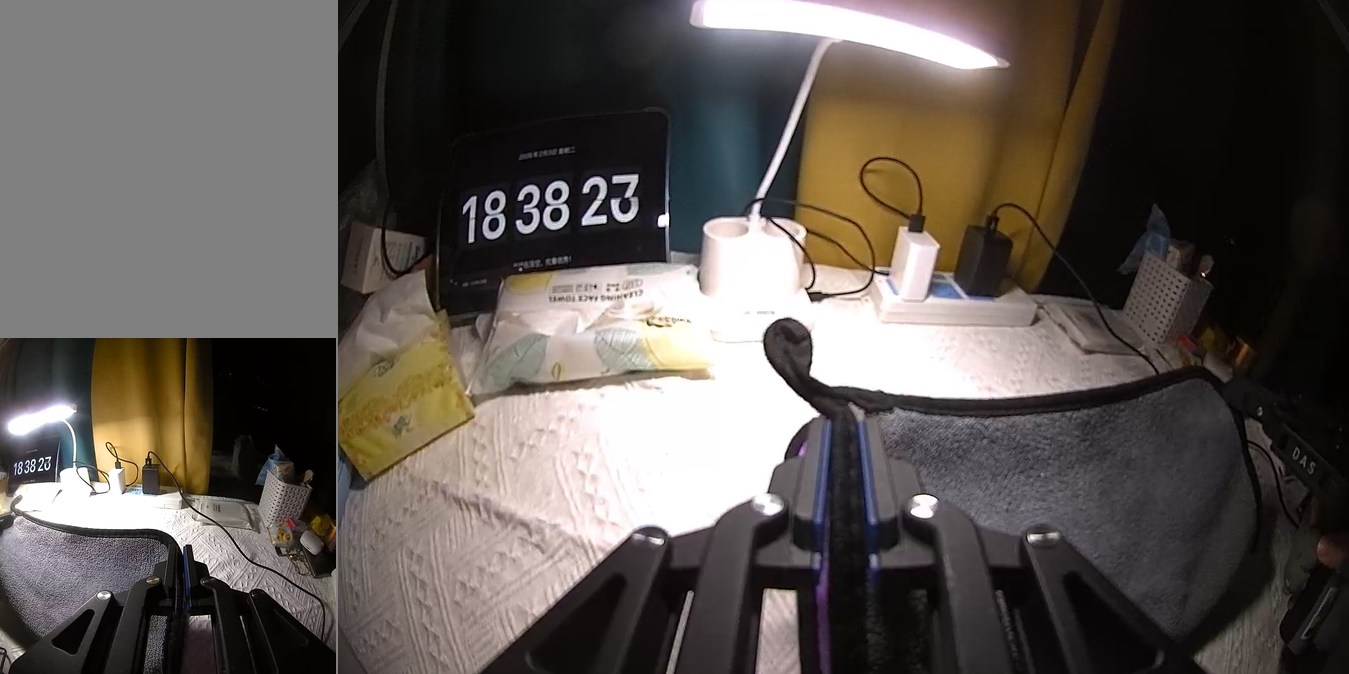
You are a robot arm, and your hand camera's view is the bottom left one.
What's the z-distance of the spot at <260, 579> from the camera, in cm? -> Approx. 20.3 cm
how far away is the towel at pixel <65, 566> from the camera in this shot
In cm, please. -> Approx. 14.7 cm
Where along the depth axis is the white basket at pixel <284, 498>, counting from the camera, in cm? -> Approx. 27.3 cm
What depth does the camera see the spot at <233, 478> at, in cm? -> Approx. 40.1 cm
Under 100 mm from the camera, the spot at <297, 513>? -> No
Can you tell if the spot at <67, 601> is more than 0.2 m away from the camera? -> No
